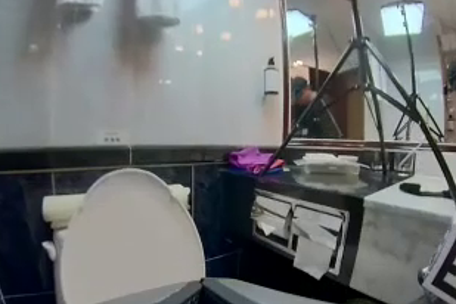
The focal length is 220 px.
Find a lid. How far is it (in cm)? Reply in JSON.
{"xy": [132, 241], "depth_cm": 50.6}
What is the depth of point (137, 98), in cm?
68.1
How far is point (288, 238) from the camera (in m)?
0.59
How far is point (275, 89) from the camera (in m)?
0.88
